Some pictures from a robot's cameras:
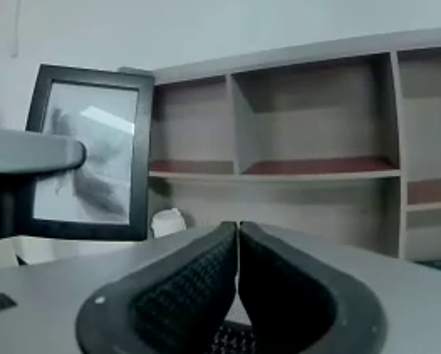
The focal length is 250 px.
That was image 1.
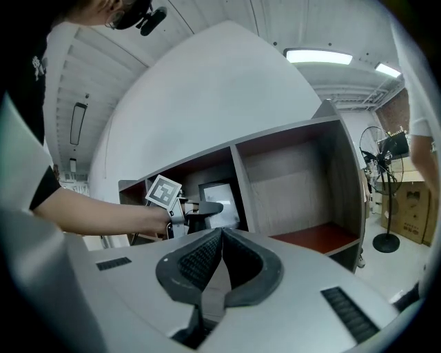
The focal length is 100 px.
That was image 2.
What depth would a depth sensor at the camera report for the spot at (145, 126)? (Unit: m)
about 0.567 metres
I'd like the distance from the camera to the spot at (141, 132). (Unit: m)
about 0.579 metres
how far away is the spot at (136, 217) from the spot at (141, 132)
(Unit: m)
about 0.664 metres
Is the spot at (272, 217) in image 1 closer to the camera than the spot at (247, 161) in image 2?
no
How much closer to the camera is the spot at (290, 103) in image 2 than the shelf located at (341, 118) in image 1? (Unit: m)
0.234 metres
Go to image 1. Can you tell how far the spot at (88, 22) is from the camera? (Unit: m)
about 0.779 metres
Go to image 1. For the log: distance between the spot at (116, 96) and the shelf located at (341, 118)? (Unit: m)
about 0.473 metres
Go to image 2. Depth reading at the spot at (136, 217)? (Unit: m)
about 0.188 metres
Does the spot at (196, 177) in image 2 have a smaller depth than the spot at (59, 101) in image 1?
no
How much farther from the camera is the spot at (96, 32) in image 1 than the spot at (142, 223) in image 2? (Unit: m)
0.576 metres
